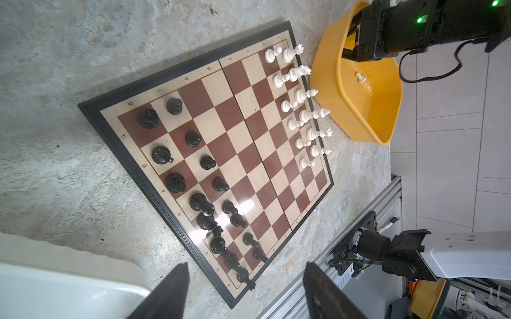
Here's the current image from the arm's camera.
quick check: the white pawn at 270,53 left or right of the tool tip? Right
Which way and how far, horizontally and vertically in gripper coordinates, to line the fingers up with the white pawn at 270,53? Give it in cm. 3.7 centimetres right; 11.2 centimetres up
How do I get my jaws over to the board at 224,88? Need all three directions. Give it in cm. 2.5 centimetres left; 7.3 centimetres up; 18.1 centimetres forward
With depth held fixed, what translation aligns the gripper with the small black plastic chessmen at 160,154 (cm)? 8.1 centimetres left; 2.3 centimetres up
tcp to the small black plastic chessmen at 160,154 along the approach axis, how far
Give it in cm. About 9.9 centimetres
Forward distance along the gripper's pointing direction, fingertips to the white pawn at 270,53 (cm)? About 23.0 centimetres
